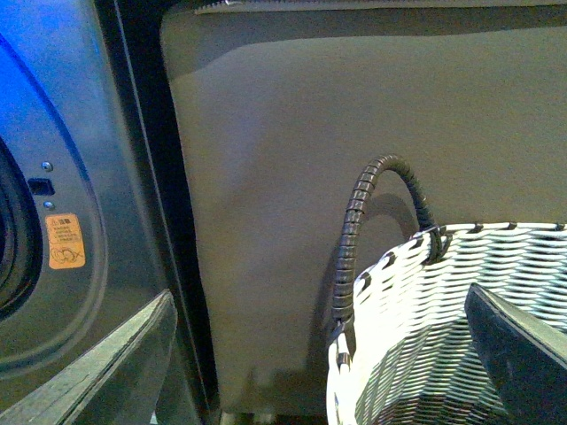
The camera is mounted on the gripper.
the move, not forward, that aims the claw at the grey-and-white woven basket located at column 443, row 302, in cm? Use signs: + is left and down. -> -14.4, 16.9
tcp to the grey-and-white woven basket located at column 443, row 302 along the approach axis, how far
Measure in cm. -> 17.4
